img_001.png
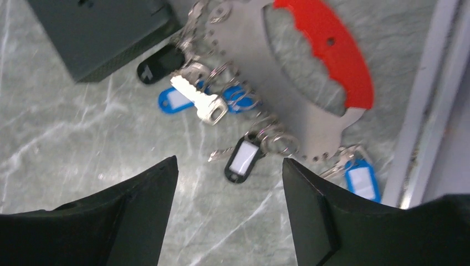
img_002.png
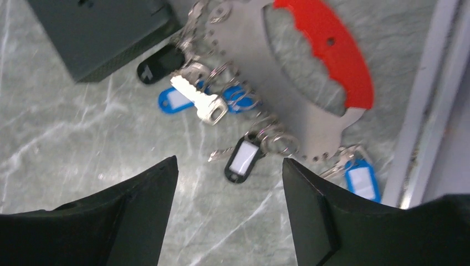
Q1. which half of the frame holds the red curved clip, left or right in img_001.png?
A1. Right

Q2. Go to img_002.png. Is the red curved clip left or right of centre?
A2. Right

